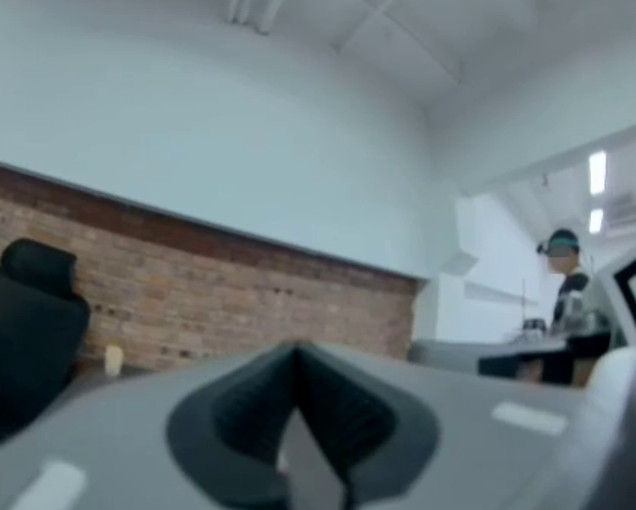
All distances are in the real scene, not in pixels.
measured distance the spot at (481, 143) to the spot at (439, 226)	0.74 m
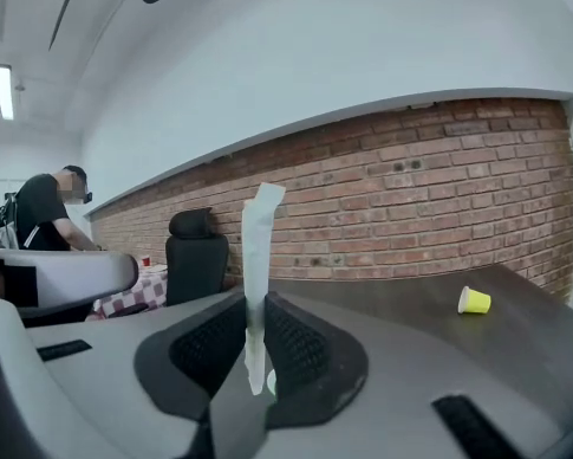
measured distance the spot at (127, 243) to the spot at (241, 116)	1.77 m
